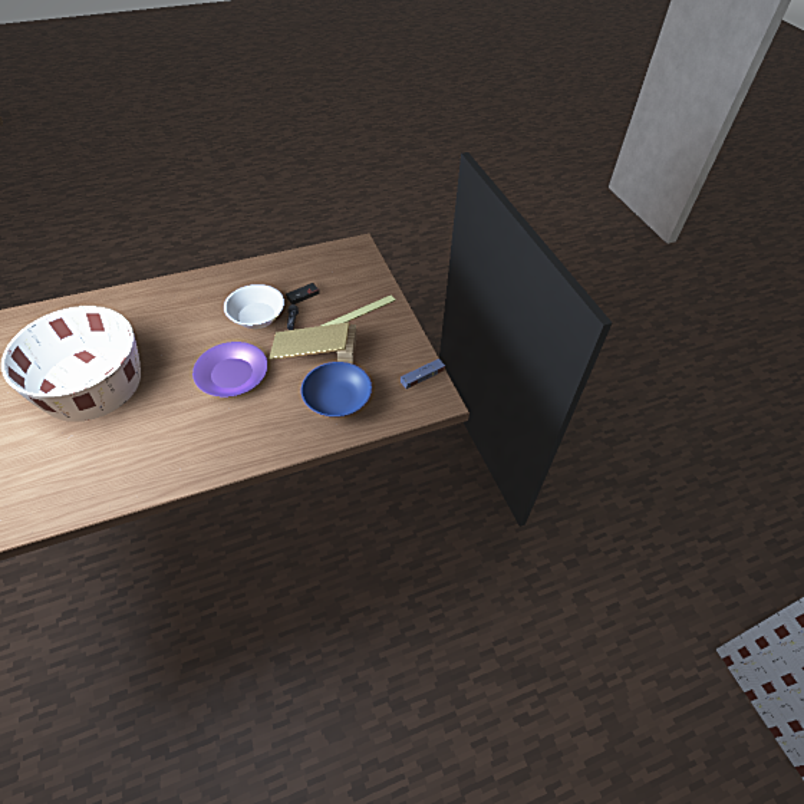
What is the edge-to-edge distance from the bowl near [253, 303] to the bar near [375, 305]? ~3.6 inches
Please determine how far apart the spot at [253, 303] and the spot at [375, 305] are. ~11.4 inches
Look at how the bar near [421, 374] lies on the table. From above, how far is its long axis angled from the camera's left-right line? ~33°
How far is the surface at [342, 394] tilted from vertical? ~90°
